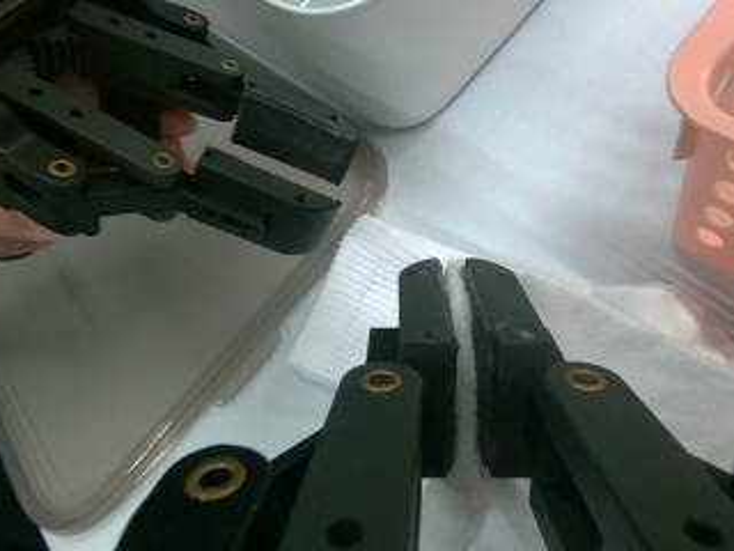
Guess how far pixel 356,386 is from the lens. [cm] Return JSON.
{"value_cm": 7.0}
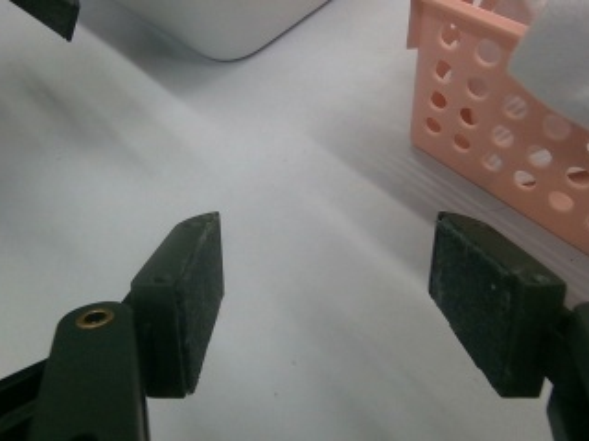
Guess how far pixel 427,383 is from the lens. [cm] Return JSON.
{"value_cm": 14.6}
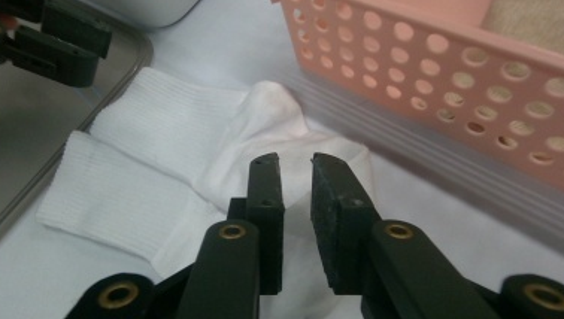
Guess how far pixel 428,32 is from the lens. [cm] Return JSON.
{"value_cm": 13.2}
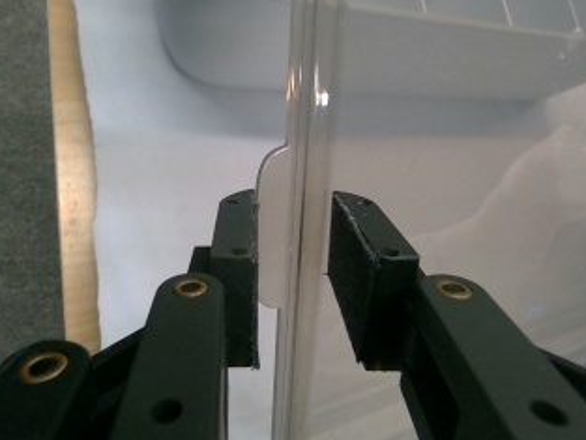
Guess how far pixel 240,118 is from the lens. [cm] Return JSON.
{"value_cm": 20.8}
